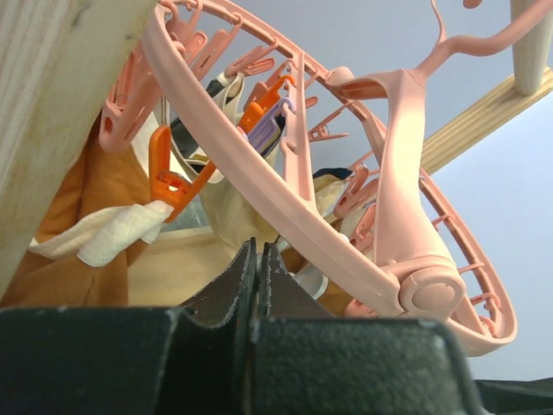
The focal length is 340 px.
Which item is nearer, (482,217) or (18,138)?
(18,138)

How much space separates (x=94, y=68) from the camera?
0.087 metres

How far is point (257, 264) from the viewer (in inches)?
4.64

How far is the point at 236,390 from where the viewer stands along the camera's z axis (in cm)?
6.7

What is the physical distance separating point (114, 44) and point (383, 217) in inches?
5.34

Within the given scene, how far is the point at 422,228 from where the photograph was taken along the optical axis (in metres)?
0.155

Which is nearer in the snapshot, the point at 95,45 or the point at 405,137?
the point at 95,45

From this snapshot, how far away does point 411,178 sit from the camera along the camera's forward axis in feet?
0.602

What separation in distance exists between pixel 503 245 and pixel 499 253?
2.4cm

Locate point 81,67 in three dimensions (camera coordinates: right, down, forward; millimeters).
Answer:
(-49, -36, 85)

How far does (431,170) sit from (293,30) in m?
0.286

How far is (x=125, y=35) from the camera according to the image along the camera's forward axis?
8.3 cm

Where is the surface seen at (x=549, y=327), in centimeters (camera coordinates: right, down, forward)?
(62.6, 26.8, 76.4)

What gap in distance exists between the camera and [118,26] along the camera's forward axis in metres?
0.081

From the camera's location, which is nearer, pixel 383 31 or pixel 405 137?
pixel 405 137

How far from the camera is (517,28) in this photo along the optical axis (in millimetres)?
204

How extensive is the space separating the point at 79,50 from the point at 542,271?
99.7cm
